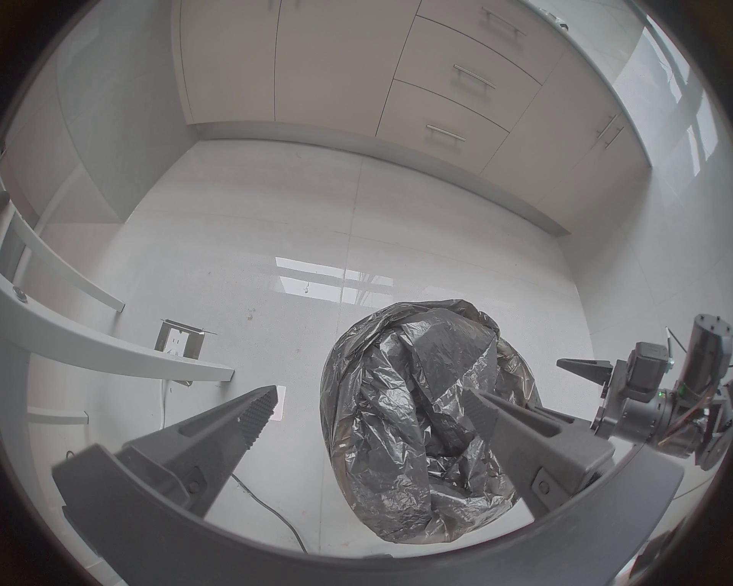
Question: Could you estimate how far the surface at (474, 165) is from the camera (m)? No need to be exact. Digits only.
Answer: 0.64

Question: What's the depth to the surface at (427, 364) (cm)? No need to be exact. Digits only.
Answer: 15

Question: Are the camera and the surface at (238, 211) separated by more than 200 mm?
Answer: Yes

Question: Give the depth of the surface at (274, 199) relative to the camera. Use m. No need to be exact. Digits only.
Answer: 0.52

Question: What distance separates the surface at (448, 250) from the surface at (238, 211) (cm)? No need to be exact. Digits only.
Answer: 64

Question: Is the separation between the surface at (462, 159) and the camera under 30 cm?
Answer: No

